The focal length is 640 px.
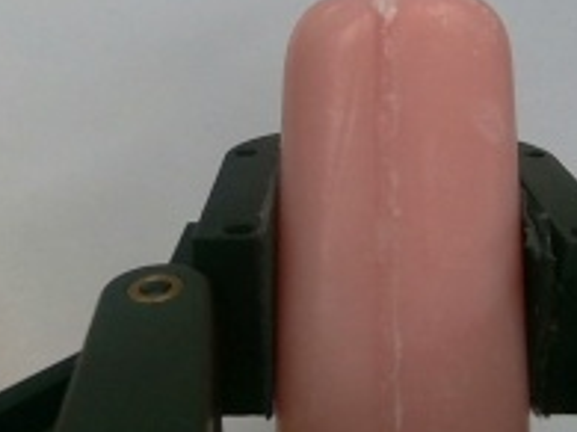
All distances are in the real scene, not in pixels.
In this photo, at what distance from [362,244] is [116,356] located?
0.102ft

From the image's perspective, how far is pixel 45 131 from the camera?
227 mm

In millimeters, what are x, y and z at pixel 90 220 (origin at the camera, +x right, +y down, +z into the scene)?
(-64, 1, 214)

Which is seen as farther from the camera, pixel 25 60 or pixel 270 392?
pixel 25 60

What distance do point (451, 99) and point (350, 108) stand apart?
0.013 metres

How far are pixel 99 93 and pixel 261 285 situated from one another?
0.567 ft

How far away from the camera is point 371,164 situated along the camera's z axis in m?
0.080

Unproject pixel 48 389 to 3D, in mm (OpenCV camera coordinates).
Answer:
(-26, 19, 74)

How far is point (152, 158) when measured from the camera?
22.3 centimetres

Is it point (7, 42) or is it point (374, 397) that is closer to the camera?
point (374, 397)

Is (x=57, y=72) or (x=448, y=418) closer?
(x=448, y=418)

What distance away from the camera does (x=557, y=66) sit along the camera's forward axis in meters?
0.239

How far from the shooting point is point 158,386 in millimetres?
63

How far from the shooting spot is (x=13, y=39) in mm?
242

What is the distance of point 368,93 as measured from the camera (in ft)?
0.269

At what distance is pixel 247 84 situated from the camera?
0.771ft

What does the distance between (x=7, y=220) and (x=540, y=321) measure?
18.2 centimetres

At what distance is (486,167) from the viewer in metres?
0.081

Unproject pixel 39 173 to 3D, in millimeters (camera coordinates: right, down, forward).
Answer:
(-82, -14, 221)

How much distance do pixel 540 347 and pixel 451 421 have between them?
1.6cm

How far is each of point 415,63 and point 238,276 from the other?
0.035 meters

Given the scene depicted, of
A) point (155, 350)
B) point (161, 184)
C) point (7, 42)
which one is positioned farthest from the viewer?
point (7, 42)

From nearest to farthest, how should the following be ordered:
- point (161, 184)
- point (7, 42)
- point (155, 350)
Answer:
1. point (155, 350)
2. point (161, 184)
3. point (7, 42)
